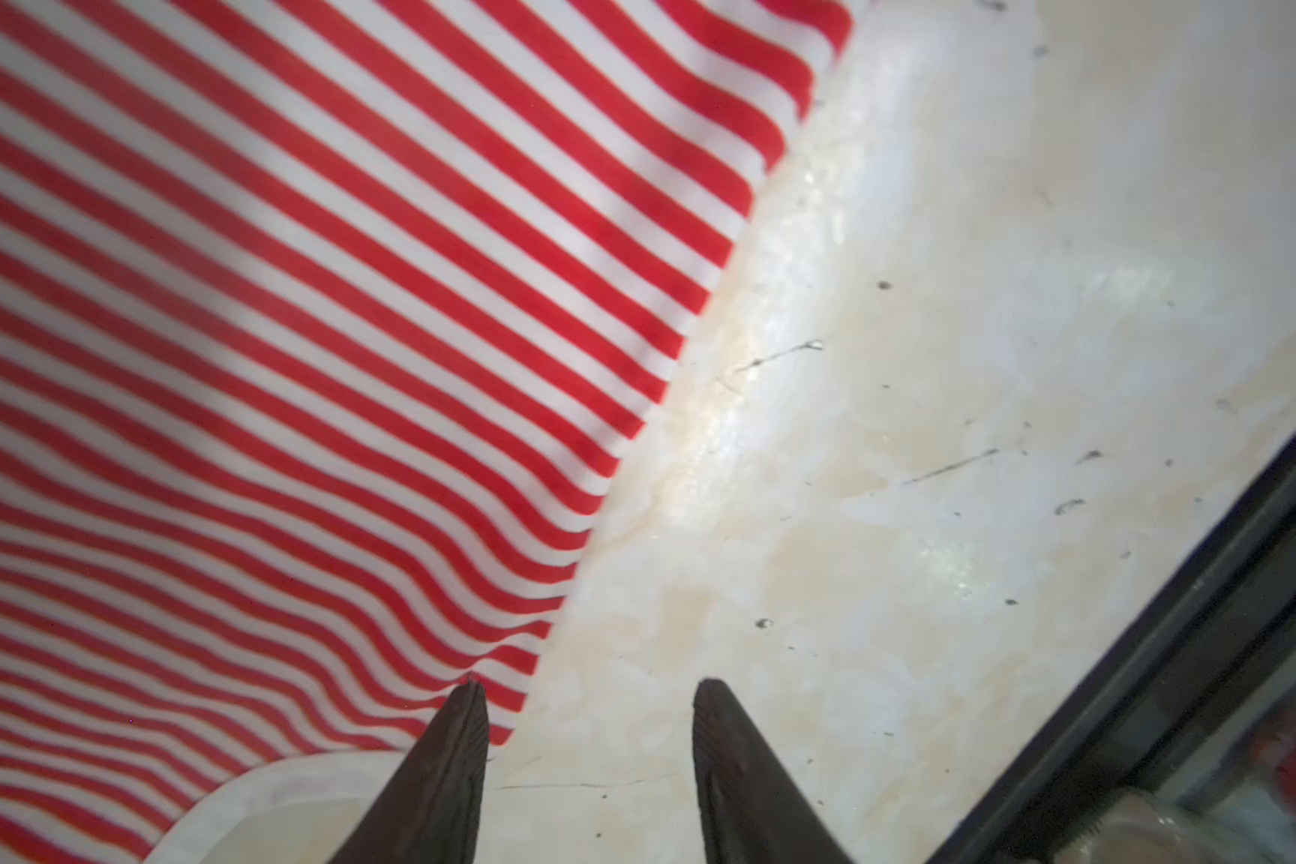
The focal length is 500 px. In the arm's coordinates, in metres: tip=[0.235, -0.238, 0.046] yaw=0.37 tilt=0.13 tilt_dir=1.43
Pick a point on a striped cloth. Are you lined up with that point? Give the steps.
Striped cloth: pixel (288, 270)
Spot straight below the gripper: (565, 586)
Gap right in the image ≈ -0.054 m
Gap up in the image ≈ 0.074 m
Image right, in the arm's axes = (cos(yaw), sin(yaw)) = (cos(0.37), sin(0.37)) = (0.932, 0.362)
Image up, in the arm's axes = (-sin(yaw), cos(yaw)) = (-0.362, 0.932)
Move = gap right × image right + gap up × image up = -0.054 × (0.932, 0.362) + 0.074 × (-0.362, 0.932) = (-0.077, 0.049) m
New position = tip + move = (0.235, -0.238) + (-0.077, 0.049) = (0.158, -0.189) m
Length of the move = √((-0.077)² + 0.049²) = 0.091 m
Lined up (within 0.02 m)? 0.091 ≥ 0.02, so no
